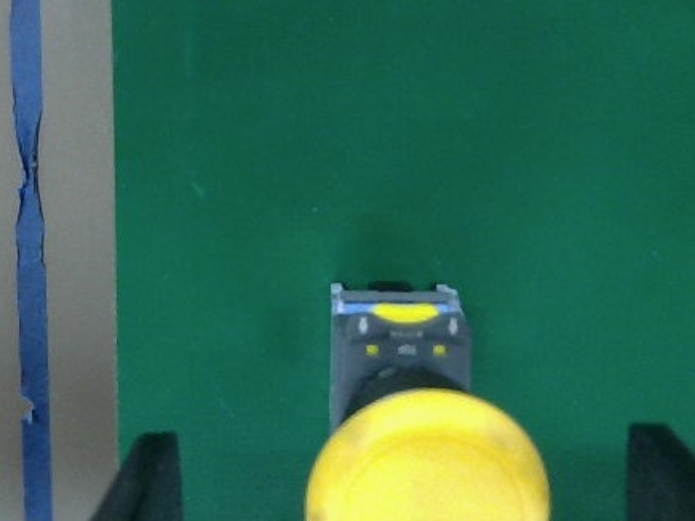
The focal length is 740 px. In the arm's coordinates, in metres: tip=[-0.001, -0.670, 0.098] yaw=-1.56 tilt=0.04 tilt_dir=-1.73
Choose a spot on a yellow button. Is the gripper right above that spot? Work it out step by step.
Yellow button: at (430, 477)
Where the gripper would land: (398, 445)
Offset right in the image: about 0.004 m
Offset up in the image: about 0.006 m (measured in the arm's xy plane; from this camera angle, the point appears below the landing spot)
Image right, in the arm's axes = (cos(yaw), sin(yaw)) = (cos(-1.56), sin(-1.56)) = (0.011, -1.000)
Image up, in the arm's axes = (-sin(yaw), cos(yaw)) = (1.000, 0.011)
Move = offset right * image right + offset up * image up = 0.004 * (0.011, -1.000) + 0.006 * (1.000, 0.011) = (0.006, -0.004) m
New position = tip + move = (-0.001, -0.670) + (0.006, -0.004) = (0.005, -0.674) m
Length of the move = sqrt(0.006^2 + (-0.004)^2) = 0.007 m
Lined up (within 0.02 m)? 0.007 < 0.02, so yes
